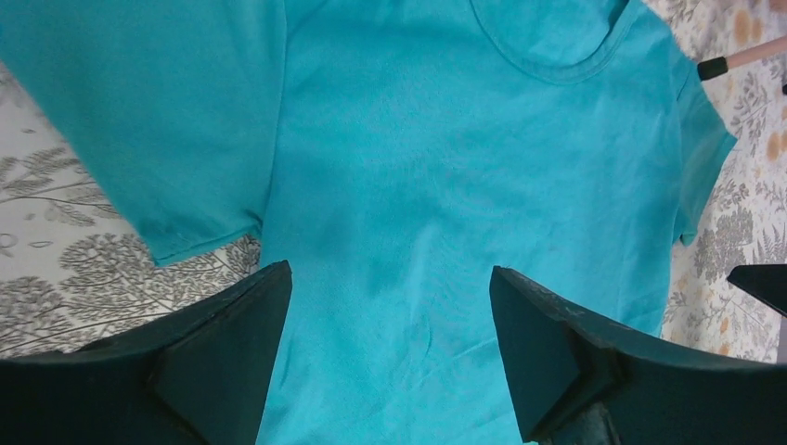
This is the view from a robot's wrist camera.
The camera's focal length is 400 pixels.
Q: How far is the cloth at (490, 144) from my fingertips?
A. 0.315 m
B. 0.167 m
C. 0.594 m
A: B
